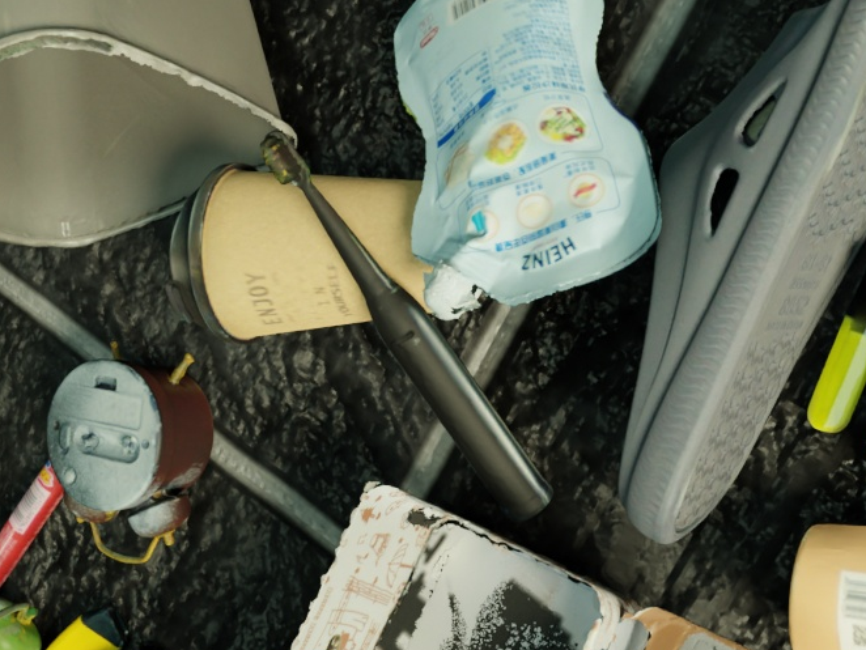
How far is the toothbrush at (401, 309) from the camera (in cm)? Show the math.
Edge pixels: (266, 136), (537, 513)
Actual size across the line of sight ≈ 21.1 cm
Apparent size = √((537 − 266)² + (513 − 136)²) = 464 px
Focal length ≈ 1200 px
Distance from the camera = focal length × actual size / apparent size = 1200 × 21.1 / 464 = 54.6 cm
